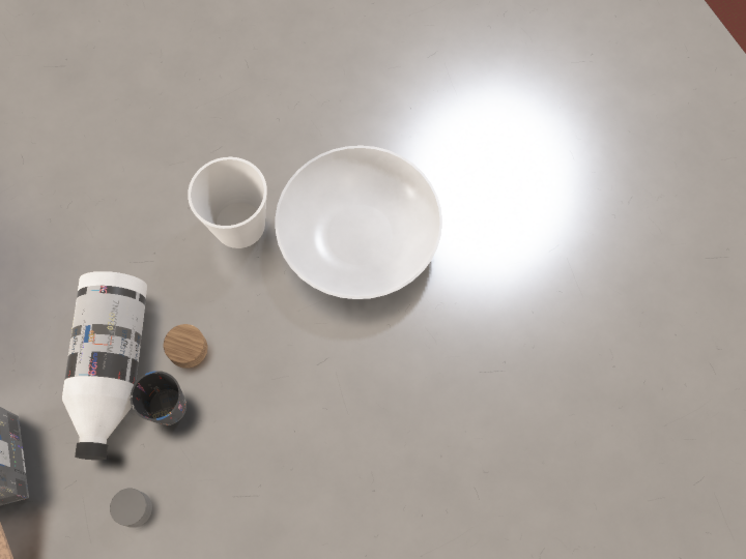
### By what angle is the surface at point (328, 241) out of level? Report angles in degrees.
1

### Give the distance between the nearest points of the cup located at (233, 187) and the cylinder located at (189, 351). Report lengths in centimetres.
9.8

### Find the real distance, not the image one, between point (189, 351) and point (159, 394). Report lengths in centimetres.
5.6

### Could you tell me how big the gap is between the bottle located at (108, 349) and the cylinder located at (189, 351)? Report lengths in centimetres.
2.3

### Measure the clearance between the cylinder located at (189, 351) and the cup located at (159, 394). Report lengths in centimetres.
2.1

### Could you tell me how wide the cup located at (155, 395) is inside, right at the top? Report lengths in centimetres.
4.6

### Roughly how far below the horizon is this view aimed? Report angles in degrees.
70

